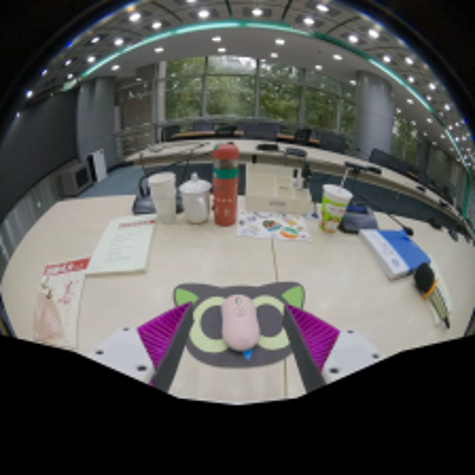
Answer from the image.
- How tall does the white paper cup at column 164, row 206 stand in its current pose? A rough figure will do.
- 83 mm.
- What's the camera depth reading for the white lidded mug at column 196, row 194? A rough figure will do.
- 466 mm.
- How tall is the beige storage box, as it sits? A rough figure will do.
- 113 mm.
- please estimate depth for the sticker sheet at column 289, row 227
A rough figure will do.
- 533 mm.
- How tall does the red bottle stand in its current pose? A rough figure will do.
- 214 mm.
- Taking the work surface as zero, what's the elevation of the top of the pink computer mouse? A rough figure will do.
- 38 mm.
